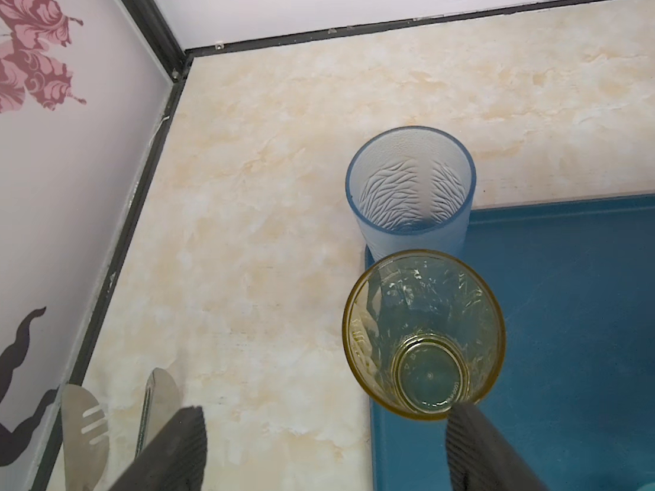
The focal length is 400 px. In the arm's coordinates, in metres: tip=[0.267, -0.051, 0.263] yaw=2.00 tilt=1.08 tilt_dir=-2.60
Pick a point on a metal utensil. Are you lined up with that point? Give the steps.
Metal utensil: pixel (84, 418)
Where the gripper would land if lowered straight down: (389, 473)
Error right in the image ~ -0.254 m
Error up in the image ~ 0.040 m
Image right, in the arm's axes = (cos(yaw), sin(yaw)) = (cos(2.00), sin(2.00)) = (-0.416, 0.909)
Image up, in the arm's axes = (-sin(yaw), cos(yaw)) = (-0.909, -0.416)
Move = error right * image right + error up * image up = -0.254 * (-0.416, 0.909) + 0.040 * (-0.909, -0.416) = (0.069, -0.248) m
Goal = tip + move = (0.267, -0.051) + (0.069, -0.248) = (0.336, -0.299) m
Distance to move = sqrt(0.069**2 + (-0.248)**2) = 0.257 m
Lined up (within 0.02 m)? 0.257 >= 0.02, so no
